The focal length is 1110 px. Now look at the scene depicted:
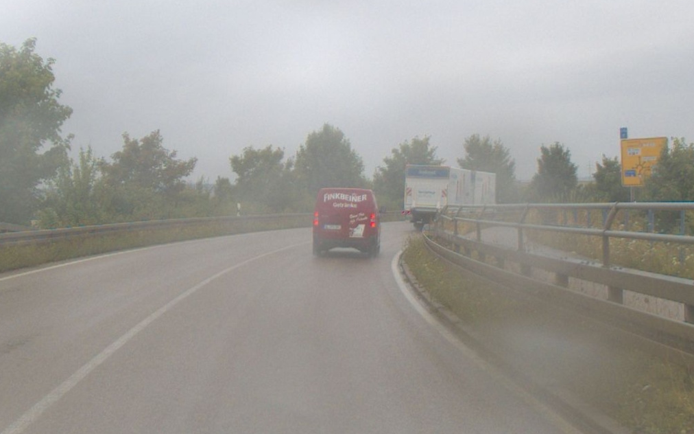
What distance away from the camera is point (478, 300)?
51.0ft

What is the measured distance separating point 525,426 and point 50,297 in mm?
10424

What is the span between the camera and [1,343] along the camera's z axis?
11342 millimetres

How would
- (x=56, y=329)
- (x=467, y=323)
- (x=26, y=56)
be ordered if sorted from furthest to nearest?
(x=26, y=56), (x=467, y=323), (x=56, y=329)

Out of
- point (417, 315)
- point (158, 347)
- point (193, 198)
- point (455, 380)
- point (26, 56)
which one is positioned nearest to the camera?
point (455, 380)

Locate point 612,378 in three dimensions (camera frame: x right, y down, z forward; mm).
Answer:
(2020, 1179, 8671)

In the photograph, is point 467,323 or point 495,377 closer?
point 495,377

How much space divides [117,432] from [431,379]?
132 inches

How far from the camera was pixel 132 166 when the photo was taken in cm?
5012

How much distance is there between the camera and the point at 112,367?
10098mm

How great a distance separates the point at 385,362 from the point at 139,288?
8675mm

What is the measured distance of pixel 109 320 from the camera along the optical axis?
13732 mm

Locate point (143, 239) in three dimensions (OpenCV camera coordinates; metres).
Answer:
(-6.23, 0.65, 33.62)

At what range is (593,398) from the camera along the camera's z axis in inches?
336

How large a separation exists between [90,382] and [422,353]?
388 centimetres

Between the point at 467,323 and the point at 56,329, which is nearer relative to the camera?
the point at 56,329

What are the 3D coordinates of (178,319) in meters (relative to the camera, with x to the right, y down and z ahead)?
(-2.16, 1.25, 14.14)

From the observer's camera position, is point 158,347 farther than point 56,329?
No

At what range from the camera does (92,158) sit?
1793 inches

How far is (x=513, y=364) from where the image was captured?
10.8 m

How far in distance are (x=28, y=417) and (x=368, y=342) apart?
18.5 feet

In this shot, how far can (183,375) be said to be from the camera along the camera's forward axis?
9.62m

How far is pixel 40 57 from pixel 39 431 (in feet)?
92.9
